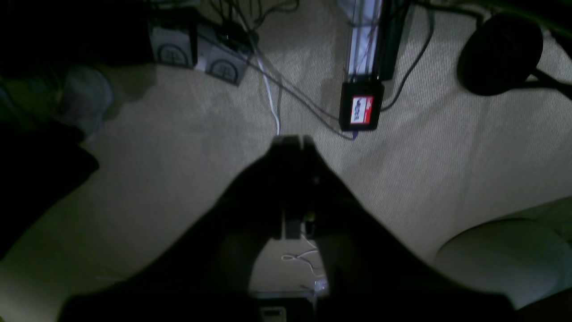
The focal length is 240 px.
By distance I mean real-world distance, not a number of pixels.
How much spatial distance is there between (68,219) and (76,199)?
0.465 ft

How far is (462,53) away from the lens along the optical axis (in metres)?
0.643

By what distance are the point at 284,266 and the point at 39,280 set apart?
1.275 m

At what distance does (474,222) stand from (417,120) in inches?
24.64

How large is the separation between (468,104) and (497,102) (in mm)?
83

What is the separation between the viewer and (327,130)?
763mm

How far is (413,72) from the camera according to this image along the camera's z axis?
2.221 ft

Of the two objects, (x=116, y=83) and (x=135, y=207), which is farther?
(x=135, y=207)

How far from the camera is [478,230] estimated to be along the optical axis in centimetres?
101.3

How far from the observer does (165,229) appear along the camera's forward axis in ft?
3.332

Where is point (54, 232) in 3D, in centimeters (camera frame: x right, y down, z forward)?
(-101.6, 29.7, 102.6)

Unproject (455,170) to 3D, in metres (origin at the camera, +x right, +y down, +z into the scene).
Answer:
(0.596, 0.025, 0.875)

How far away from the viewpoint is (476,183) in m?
0.909

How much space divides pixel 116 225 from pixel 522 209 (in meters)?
1.677

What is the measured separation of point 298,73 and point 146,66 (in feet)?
1.300

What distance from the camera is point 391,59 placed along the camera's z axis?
1.928 ft

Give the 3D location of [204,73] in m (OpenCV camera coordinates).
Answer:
(-0.230, -0.241, 0.645)

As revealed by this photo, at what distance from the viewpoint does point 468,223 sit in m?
1.047

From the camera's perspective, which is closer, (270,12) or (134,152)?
(270,12)

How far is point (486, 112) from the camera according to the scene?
0.738m

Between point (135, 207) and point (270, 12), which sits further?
point (135, 207)
